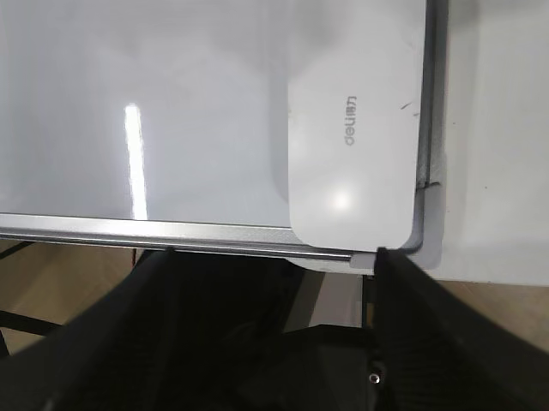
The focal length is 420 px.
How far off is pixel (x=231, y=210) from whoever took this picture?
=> 0.257 m
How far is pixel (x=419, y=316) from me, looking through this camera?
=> 0.087 m
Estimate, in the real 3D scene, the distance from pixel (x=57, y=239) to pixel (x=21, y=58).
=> 0.119 m
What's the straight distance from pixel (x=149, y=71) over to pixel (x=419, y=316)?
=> 0.217 m
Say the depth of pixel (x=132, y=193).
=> 0.271 m
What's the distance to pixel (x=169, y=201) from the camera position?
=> 0.266 m
